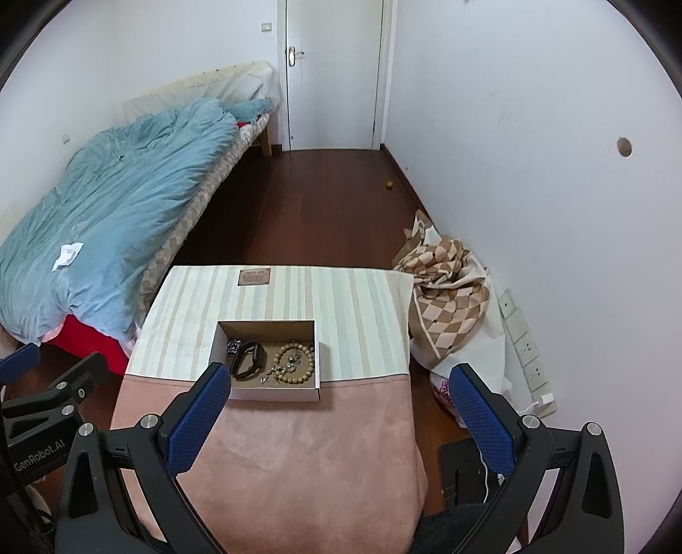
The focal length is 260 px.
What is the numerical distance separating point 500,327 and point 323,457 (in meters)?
0.725

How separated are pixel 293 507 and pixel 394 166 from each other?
7.154 ft

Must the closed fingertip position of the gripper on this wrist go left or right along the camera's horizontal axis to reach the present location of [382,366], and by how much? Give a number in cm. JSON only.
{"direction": "right", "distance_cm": 7.6}

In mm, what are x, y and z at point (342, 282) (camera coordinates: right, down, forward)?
(8, -18, 581)

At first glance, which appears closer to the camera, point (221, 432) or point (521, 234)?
point (221, 432)

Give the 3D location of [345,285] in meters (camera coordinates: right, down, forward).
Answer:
(0.014, -0.011, 0.575)

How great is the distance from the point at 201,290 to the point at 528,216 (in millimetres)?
921

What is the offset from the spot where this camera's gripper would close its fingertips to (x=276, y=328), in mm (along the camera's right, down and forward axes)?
(-109, 30, 313)

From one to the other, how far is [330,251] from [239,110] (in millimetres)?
1286

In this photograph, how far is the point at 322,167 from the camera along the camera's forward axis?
1.973m

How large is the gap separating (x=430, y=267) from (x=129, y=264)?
91.8 centimetres

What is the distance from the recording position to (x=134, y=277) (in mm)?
497

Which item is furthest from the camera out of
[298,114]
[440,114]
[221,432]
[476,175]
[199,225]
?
[298,114]

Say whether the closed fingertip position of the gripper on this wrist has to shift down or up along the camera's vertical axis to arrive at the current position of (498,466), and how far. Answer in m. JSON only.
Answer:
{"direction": "down", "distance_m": 0.021}

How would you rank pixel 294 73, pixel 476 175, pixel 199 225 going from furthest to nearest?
pixel 294 73 → pixel 199 225 → pixel 476 175

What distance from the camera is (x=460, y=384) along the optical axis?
9.6cm

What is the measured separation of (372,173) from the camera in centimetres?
192.6

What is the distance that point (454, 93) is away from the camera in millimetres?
878

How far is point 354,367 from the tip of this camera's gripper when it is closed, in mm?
339

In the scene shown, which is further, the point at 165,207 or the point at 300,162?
the point at 300,162

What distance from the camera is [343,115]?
2.001 m

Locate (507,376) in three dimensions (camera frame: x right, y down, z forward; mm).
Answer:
(575, 292, 731)

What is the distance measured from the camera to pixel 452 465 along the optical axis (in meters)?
0.655

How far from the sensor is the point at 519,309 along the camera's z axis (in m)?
0.698

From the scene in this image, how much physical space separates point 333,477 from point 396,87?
2.357 metres

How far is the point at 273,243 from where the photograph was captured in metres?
1.350

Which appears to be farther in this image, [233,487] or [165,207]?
[165,207]
